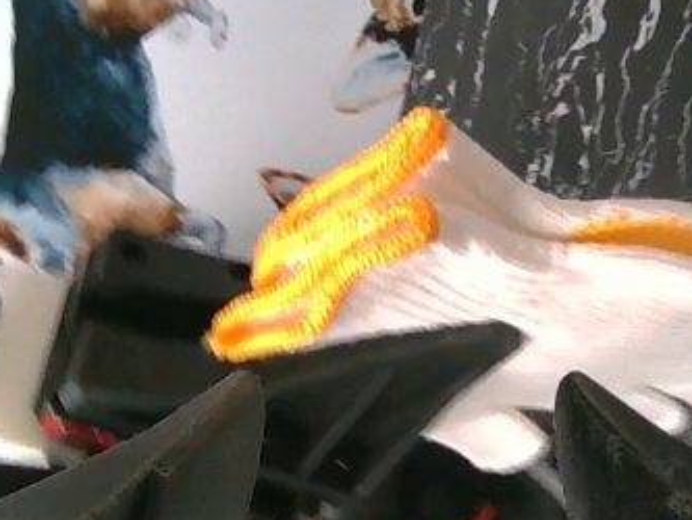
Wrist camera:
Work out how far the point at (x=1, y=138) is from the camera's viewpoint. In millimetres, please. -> 706 millimetres
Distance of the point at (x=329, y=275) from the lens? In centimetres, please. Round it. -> 19 centimetres
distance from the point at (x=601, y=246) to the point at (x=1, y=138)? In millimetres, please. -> 626 millimetres
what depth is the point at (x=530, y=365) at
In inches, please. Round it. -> 9 inches
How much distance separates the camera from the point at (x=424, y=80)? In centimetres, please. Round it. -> 74 centimetres
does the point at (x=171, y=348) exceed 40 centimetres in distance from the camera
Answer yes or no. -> No
